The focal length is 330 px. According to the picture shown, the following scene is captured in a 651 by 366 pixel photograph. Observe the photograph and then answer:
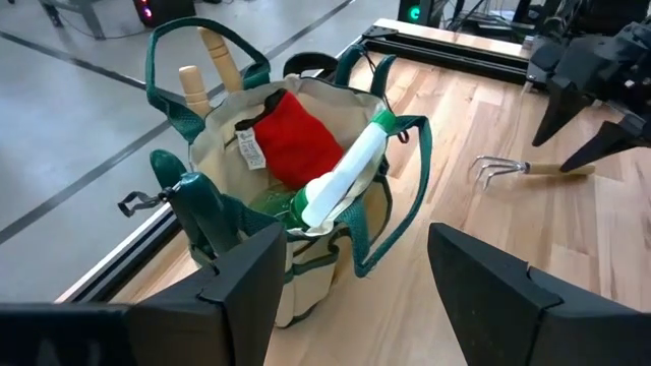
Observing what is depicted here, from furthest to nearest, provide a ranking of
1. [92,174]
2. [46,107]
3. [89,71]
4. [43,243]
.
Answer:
[89,71]
[46,107]
[92,174]
[43,243]

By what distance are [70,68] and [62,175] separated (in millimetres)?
1238

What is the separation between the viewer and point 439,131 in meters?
0.49

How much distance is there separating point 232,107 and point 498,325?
274mm

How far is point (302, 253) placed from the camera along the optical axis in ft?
0.69

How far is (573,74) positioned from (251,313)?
1.231ft

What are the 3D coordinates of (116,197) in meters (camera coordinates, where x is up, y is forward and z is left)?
(-0.056, 1.534, 0.990)

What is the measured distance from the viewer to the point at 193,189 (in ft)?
0.53

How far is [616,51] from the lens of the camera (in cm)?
28.7

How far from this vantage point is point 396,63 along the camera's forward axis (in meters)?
0.64

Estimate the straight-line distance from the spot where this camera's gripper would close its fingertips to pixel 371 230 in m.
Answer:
0.14

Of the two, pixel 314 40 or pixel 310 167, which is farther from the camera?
pixel 314 40

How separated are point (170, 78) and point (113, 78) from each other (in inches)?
15.85

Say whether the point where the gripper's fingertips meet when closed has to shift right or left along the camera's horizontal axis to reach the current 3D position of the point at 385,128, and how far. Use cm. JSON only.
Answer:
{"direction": "right", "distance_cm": 2.8}

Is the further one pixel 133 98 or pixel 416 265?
pixel 133 98

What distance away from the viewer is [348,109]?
30.5 centimetres

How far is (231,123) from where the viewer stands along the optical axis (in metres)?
0.30

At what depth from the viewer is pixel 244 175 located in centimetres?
30.0

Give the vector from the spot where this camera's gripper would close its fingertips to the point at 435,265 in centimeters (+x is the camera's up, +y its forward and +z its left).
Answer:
(-0.5, -1.0, -2.3)

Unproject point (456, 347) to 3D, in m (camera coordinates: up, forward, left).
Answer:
(-0.138, 0.279, -0.110)

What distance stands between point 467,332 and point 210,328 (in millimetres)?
63

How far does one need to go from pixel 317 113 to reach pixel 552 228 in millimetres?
290

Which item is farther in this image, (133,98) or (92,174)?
(133,98)

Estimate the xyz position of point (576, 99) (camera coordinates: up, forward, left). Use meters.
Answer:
(0.098, 0.367, -0.280)

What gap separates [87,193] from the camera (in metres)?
1.55

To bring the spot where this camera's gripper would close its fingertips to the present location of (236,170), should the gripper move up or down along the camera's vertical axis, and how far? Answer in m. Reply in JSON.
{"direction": "up", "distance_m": 0.033}

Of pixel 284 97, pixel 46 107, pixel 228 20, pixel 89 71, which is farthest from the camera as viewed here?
pixel 228 20
